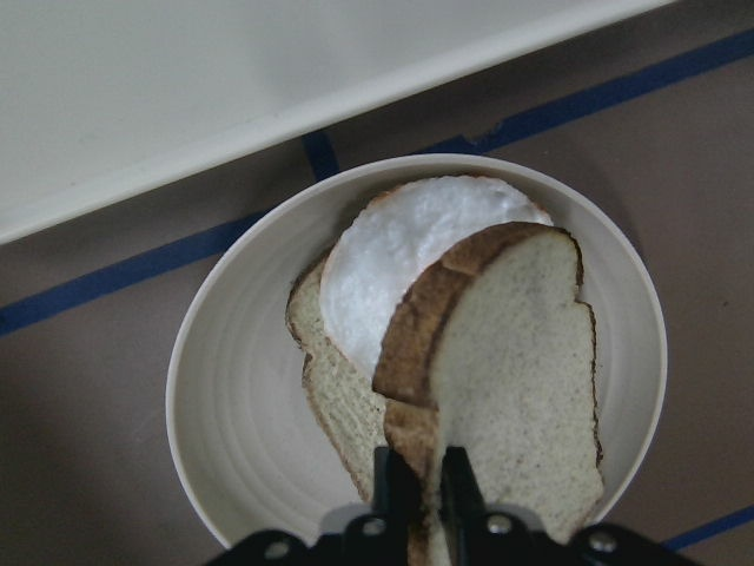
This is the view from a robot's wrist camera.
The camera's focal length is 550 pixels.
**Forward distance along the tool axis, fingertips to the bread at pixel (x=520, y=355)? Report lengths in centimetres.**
1.3 cm

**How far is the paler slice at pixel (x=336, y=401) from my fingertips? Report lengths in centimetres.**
6.3 cm

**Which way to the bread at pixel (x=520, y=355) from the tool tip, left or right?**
right

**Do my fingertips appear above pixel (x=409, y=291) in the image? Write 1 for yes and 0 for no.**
0

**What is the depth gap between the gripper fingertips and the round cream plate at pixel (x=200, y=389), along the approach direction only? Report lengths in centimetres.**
5.0 cm

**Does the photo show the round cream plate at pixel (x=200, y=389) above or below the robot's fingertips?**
above

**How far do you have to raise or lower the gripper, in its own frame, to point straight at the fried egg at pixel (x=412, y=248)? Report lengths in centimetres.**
up 6.6 cm

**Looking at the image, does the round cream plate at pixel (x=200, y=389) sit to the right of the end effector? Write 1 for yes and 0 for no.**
0

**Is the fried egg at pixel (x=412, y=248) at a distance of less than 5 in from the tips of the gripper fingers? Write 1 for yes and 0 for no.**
1

